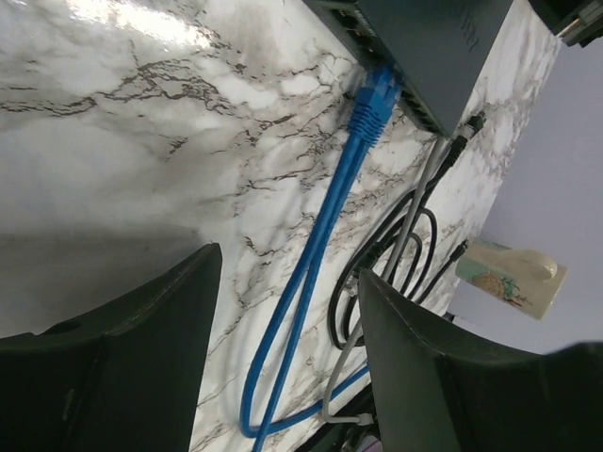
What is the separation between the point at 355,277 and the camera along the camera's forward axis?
0.283m

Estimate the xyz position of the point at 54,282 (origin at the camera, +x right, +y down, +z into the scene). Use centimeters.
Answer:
(-7.6, 1.6, 11.2)

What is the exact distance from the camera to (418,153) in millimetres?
289

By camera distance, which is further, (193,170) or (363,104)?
(363,104)

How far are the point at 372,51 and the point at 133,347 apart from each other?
0.508ft

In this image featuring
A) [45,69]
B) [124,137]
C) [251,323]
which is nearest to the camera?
[45,69]

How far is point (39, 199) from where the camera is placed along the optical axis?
0.326 ft

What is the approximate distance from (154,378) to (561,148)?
0.692 meters

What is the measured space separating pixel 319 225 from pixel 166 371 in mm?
122

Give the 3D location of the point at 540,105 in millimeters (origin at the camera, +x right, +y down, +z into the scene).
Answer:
(386, -203, 595)

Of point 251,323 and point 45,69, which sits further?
point 251,323

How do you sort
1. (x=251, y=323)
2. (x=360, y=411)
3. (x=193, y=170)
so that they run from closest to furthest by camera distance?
(x=193, y=170) → (x=251, y=323) → (x=360, y=411)

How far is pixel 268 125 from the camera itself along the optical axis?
0.504 feet

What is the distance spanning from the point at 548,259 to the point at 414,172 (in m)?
0.338

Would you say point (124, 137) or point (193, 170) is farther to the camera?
point (193, 170)

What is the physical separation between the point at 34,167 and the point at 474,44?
239 mm

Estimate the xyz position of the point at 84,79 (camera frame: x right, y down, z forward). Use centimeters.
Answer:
(-5.8, -4.0, 9.6)

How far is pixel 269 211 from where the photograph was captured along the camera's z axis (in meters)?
0.178

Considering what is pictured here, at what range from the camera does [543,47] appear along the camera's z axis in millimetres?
461

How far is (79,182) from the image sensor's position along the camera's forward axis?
4.15 inches

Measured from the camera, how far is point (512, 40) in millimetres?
355

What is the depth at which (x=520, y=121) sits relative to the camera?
53.4cm

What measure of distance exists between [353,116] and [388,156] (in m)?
0.074
